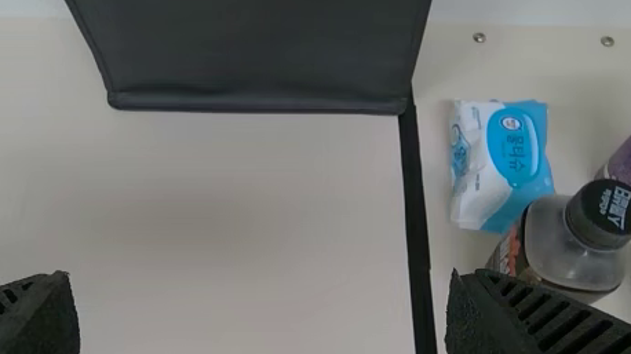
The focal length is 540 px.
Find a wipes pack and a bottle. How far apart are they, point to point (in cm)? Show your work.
Wipes pack: pixel (500, 170), depth ≈ 45.6 cm
Bottle: pixel (565, 245), depth ≈ 33.5 cm
Difference in the image plane ≈ 6.5 cm
Depth difference = 45.6 − 33.5 = 12.1 cm
Total distance = √(difference in the image plane² + depth difference²) = √(6.5² + 12.1²) = 13.7 cm
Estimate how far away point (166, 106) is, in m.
0.541
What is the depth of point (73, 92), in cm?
55.4
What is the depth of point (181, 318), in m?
0.452
